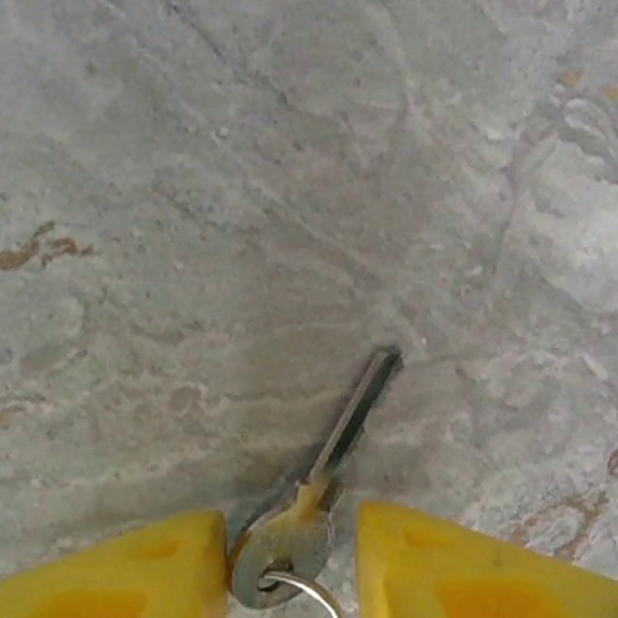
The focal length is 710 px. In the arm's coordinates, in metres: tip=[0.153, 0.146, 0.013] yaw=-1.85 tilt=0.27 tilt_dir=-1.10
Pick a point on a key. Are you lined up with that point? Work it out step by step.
Key: pixel (287, 537)
Spot straight below the gripper: (292, 534)
Offset right in the picture: about -0.001 m
Offset up in the picture: about -0.001 m
Picture right, in the arm's axes = (cos(yaw), sin(yaw)) = (cos(-1.85), sin(-1.85)) = (-0.276, -0.961)
Picture up, in the arm's axes = (-sin(yaw), cos(yaw)) = (0.961, -0.276)
Move = offset right * picture right + offset up * picture up = -0.001 * (-0.276, -0.961) + (-0.001) * (0.961, -0.276) = (-0.001, 0.001) m
Target = tip + move = (0.153, 0.146) + (-0.001, 0.001) = (0.152, 0.147) m
Length of the move = sqrt((-0.001)^2 + 0.001^2) = 0.001 m
Lined up (within 0.02 m)? 0.001 < 0.02, so yes
